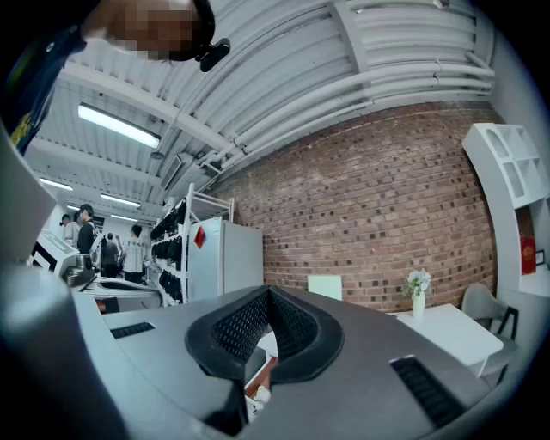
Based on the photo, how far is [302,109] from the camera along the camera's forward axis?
1052 mm

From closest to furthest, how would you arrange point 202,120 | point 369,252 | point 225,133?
point 369,252, point 202,120, point 225,133

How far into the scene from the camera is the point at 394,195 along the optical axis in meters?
0.776

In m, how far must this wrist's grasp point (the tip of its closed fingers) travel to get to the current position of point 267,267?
1.276

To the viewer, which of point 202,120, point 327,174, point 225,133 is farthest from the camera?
point 225,133

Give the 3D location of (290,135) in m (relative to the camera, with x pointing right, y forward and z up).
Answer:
(0.164, 1.244, 0.901)

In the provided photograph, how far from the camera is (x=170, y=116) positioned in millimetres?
998

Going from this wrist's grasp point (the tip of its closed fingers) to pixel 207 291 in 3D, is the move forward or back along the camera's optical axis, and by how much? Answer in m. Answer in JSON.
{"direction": "forward", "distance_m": 0.737}

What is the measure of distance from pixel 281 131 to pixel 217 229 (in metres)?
1.157

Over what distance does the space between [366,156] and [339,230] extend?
0.696 m

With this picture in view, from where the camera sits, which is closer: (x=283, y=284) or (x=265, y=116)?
(x=283, y=284)

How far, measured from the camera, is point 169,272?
1257 millimetres

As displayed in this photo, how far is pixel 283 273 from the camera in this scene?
1.192 metres

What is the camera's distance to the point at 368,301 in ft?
2.466

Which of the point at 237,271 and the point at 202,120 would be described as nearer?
the point at 237,271

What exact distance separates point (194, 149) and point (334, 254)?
2.389 meters

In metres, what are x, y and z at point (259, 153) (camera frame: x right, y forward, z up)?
(-0.195, 1.625, 0.887)

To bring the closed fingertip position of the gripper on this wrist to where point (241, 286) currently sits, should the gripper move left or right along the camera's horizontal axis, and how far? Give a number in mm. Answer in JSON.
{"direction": "left", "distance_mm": 259}

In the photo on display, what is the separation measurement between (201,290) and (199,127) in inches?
69.72

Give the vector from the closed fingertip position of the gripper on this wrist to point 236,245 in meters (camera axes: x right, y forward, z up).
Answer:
(-0.295, 0.903, -0.150)

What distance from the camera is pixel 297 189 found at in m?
1.268

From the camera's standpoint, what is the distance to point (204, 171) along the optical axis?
1889 millimetres

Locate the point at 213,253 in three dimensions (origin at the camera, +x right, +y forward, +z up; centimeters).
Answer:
(-43.3, 86.4, -24.1)

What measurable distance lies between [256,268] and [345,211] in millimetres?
930

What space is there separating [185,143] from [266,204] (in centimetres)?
164.8

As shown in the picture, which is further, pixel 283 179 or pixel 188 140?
pixel 188 140

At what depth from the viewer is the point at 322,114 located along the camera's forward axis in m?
1.050
